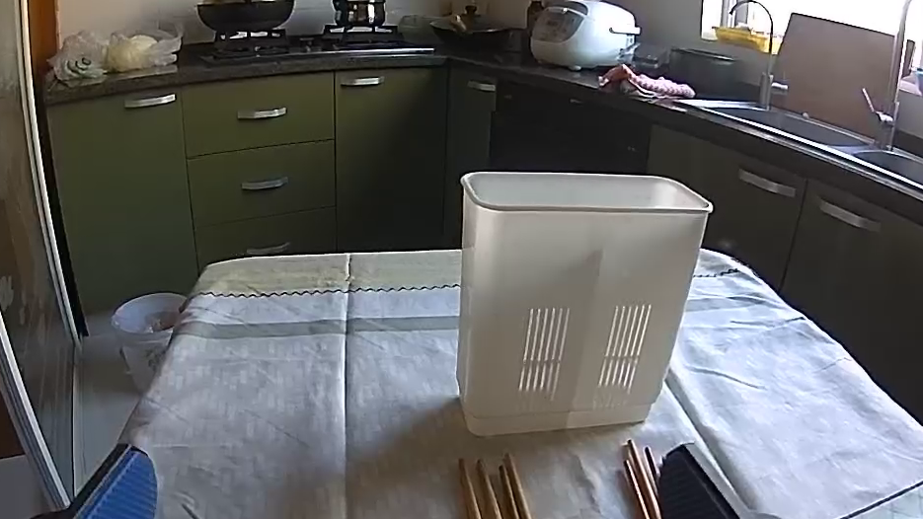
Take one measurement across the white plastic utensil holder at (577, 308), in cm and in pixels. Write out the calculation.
True size ~ 16.6 cm
Edge pixels: (580, 429), (586, 173)
Size in the image = sqrt((586 - 580)**2 + (429 - 173)**2) = 256 px
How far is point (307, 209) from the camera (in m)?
1.928
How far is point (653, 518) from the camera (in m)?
0.309
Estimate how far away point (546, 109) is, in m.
1.516
